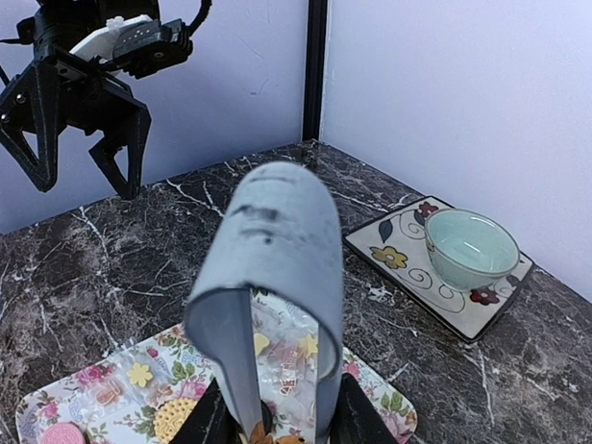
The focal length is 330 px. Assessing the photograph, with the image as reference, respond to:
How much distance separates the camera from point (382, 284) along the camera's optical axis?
373 millimetres

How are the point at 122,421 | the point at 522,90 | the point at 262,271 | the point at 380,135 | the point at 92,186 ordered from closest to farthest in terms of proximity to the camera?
the point at 262,271 < the point at 122,421 < the point at 522,90 < the point at 92,186 < the point at 380,135

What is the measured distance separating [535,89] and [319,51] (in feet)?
1.496

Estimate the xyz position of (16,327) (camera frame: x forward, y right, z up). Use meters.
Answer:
(0.266, -0.316, -0.121)

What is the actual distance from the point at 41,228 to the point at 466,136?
70.3cm

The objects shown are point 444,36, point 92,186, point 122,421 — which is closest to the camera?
point 122,421

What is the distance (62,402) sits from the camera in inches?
8.36

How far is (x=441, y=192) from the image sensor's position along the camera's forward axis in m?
0.555

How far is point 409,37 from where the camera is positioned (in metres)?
0.492

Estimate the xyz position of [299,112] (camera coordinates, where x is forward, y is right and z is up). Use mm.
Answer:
(740, 9, 254)

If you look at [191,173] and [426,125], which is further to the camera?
[191,173]

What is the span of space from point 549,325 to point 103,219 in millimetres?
640

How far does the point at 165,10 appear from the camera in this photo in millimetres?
444

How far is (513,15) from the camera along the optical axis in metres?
0.338

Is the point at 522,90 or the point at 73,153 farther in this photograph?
the point at 73,153

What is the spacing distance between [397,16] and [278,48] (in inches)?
10.00

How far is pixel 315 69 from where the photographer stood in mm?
681

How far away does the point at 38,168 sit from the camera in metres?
0.156

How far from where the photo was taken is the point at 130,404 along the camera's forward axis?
0.226 m

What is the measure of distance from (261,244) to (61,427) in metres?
0.286

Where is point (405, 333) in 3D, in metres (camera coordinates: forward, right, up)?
(0.315, 0.113, -0.115)

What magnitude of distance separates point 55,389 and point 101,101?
9.99 inches

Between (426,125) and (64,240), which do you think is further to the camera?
(426,125)
